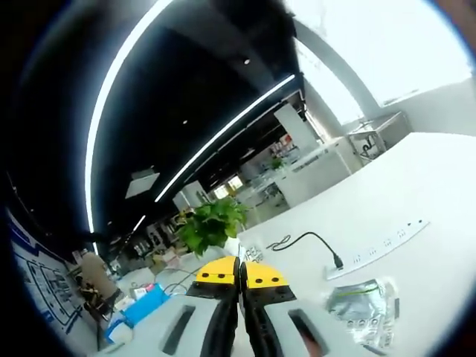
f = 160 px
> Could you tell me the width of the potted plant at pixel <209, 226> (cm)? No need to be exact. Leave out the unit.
21
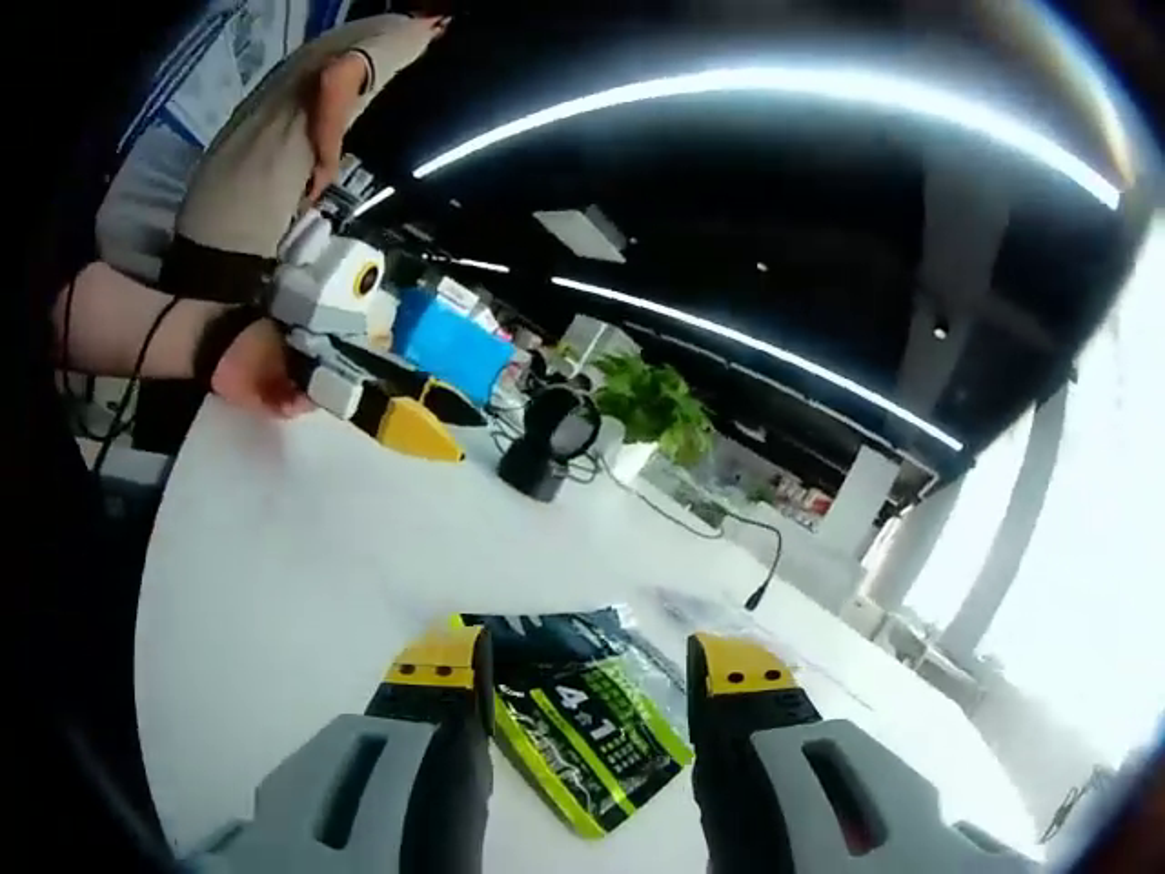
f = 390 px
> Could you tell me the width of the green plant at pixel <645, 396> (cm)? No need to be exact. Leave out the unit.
18
